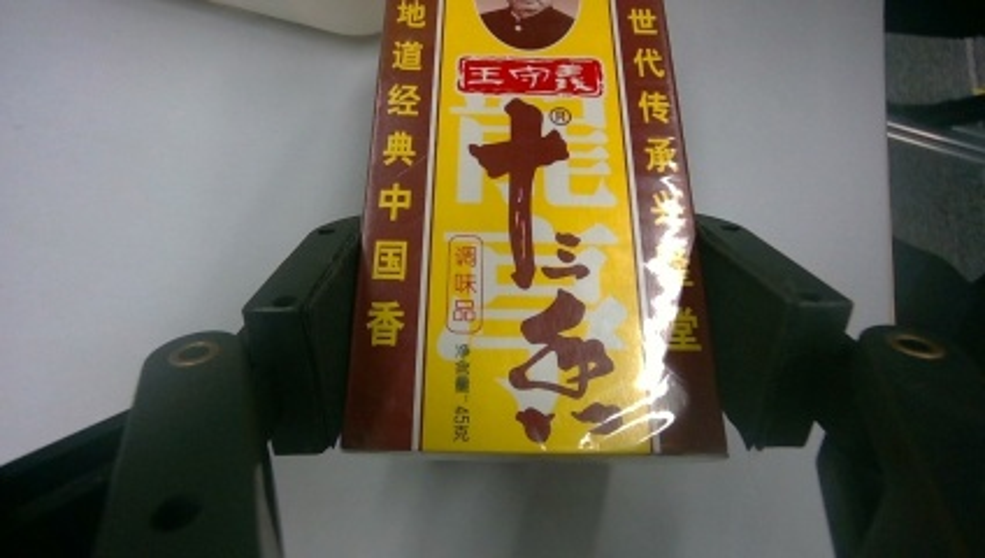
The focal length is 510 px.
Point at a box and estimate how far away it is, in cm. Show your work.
Pixel: (530, 345)
Opposite edges: (363, 227), (693, 227)
Apparent span = 693 - 363 = 330 px
Real span ≈ 5.3 cm
Distance = focal length * real span / apparent span = 510 * 5.3 / 330 = 8.2 cm
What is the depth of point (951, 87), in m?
1.203
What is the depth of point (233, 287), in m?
0.131
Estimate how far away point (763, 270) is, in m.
0.071
